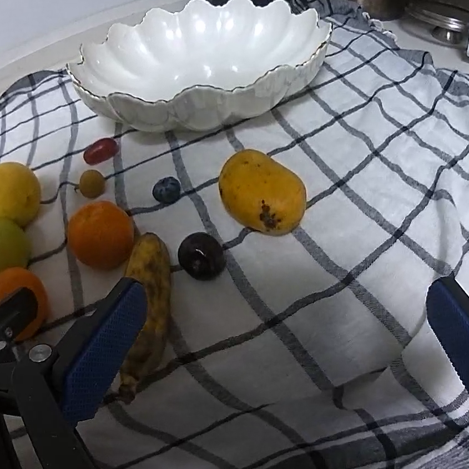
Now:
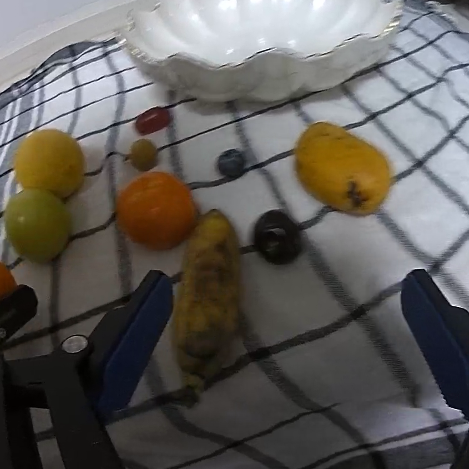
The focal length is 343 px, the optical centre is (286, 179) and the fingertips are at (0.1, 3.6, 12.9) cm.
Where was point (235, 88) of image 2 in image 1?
[170, 120]
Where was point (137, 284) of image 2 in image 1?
[92, 298]
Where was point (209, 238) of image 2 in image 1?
[142, 259]
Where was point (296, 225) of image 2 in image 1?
[220, 245]
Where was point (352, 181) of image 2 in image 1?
[265, 205]
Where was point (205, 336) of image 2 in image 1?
[138, 343]
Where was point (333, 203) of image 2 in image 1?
[251, 224]
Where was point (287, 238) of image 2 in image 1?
[209, 257]
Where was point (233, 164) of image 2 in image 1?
[167, 191]
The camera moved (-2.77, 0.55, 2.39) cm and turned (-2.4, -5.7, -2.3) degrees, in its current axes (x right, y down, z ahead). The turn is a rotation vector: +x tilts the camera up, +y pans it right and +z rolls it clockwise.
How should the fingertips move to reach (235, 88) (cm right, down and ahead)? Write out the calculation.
Same point in image 1: (170, 120)
Lens distortion: too large to triangulate
Estimated depth ≈ 24.4 cm
Right of the camera ≈ -3.8 cm
Down from the camera ≈ -6.7 cm
Offset = (right, down, depth) - fingertips = (-3.8, -6.7, 24.4) - (0.1, 3.6, 12.9) = (-3.9, -10.3, 11.5) cm
Would closing now pinch that exact spot? no
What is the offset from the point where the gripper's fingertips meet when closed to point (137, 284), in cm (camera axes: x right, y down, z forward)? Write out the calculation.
Same point in image 1: (92, 298)
Lens distortion: too large to triangulate
Estimated depth ≈ 17.5 cm
Right of the camera ≈ -8.4 cm
Down from the camera ≈ 5.9 cm
Offset = (right, down, depth) - fingertips = (-8.4, 5.9, 17.5) - (0.1, 3.6, 12.9) = (-8.5, 2.3, 4.6) cm
Would closing now pinch that exact spot? no
